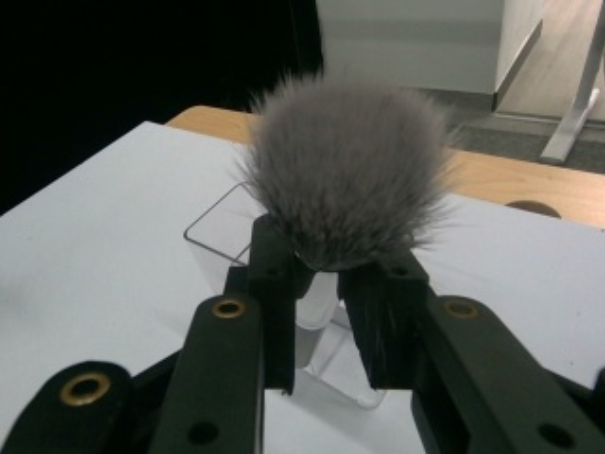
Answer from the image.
Give me the difference in range between the spot at pixel (535, 70) and the spot at pixel (592, 123), the first being farther.
Around 32.5 cm.
depth check: the organizer @ (222, 227) vs the spot at pixel (284, 282), which is farther
The organizer @ (222, 227).
Guess how far the spot at pixel (551, 152) is from the lens.
Around 139.6 cm.
Straight-line distance, the spot at pixel (592, 123) to the organizer @ (222, 227)?
Around 170.1 cm.
What is the depth value of the spot at pixel (526, 165)?
Around 43.2 cm.
camera to the spot at pixel (176, 284) distance pls
Around 36.4 cm.
Checking: how far is the spot at pixel (284, 282) from the spot at pixel (526, 165)?
Around 42.8 cm.
